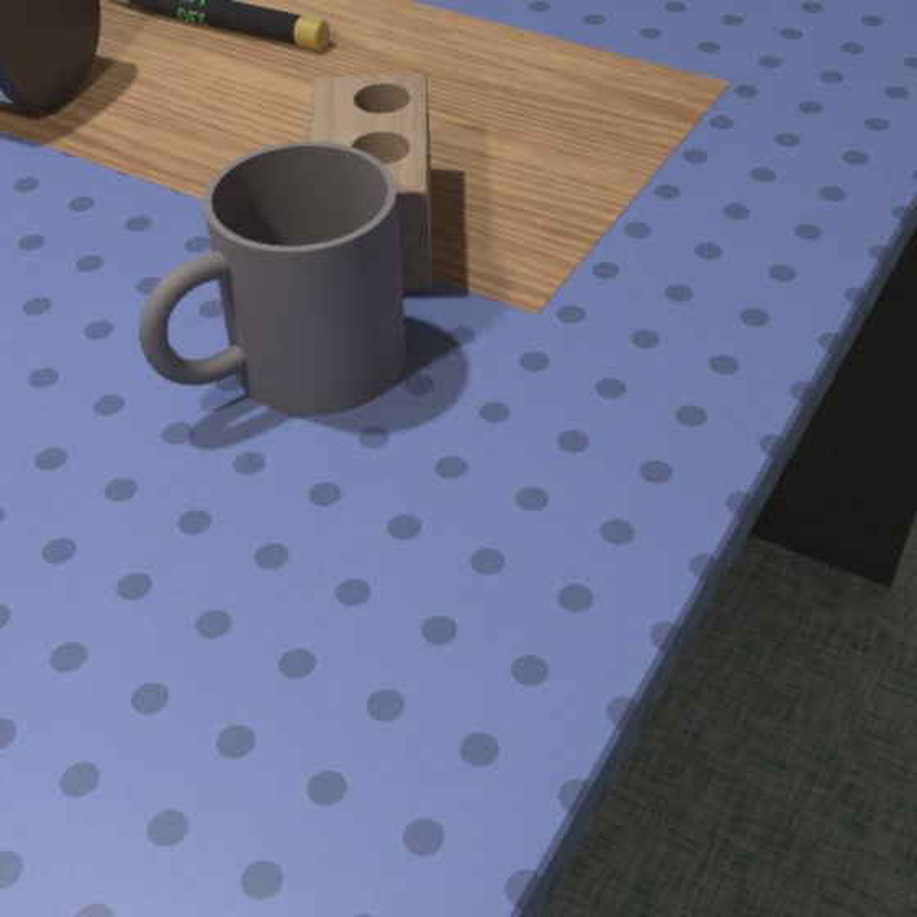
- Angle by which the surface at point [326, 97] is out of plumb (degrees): 90°
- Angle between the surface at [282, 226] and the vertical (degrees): 0°
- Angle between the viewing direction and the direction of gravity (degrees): 45°
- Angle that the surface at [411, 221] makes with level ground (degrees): 90°
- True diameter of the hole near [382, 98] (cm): 2.5 centimetres
